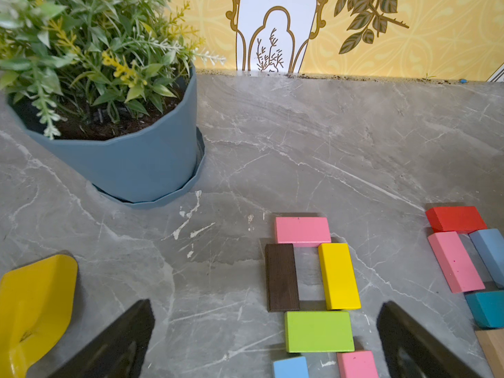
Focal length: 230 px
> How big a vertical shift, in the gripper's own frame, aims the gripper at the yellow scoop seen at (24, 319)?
Down 8.5 centimetres.
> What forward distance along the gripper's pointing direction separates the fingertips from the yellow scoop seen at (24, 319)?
5.5 centimetres.
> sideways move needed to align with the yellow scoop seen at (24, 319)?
Left 18.7 centimetres.
